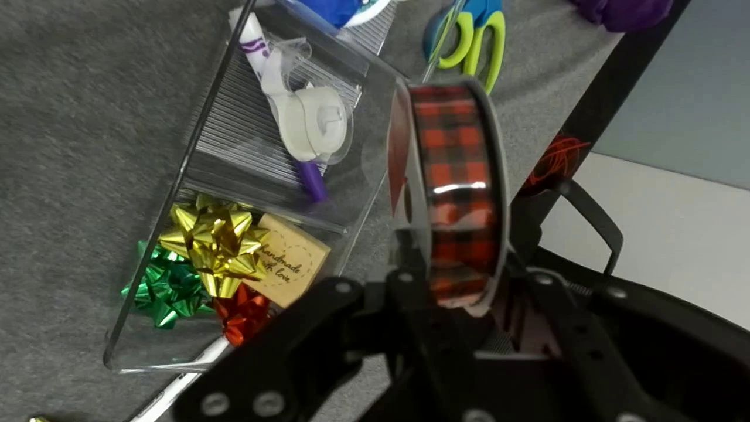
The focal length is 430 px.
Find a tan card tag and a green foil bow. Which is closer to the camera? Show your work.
Tan card tag: at (293, 258), depth ≈ 29.0 cm
Green foil bow: at (167, 287), depth ≈ 26.0 cm
Compare the depths: 26.0 < 29.0
Closer to the camera: green foil bow
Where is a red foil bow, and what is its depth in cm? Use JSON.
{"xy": [246, 319], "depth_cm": 27.6}
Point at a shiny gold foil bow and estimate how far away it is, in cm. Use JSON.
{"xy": [217, 246], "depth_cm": 25.5}
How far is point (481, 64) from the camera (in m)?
0.38
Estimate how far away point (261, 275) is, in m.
0.27
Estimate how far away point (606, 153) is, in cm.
156.2
